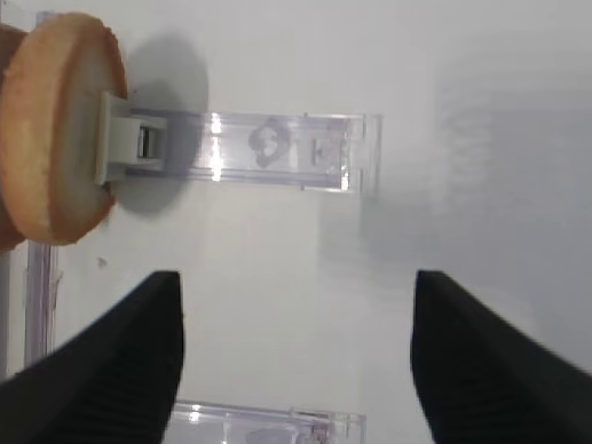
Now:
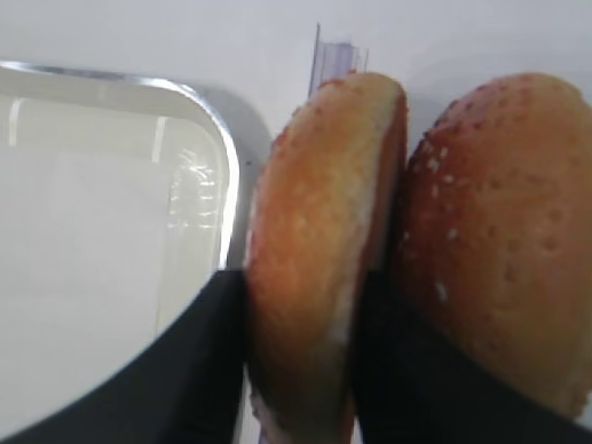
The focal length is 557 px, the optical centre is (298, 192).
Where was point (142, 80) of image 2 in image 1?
out of view
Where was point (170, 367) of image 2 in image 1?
on the gripper
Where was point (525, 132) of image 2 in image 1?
[25, 41]
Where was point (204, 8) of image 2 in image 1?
out of view
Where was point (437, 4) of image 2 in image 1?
out of view
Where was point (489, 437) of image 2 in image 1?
on the gripper
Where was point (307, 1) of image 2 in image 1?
out of view
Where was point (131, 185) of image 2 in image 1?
out of view
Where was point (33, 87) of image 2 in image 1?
out of view
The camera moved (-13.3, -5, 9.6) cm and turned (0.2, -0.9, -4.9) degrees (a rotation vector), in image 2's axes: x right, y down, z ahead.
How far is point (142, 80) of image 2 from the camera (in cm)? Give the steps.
Same point in image 1: out of view, so can't triangulate
Estimated depth ≈ 17.7 cm
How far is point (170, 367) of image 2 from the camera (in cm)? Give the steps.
Same point in image 1: it moves with the camera, so can't triangulate
Estimated depth ≈ 8.0 cm
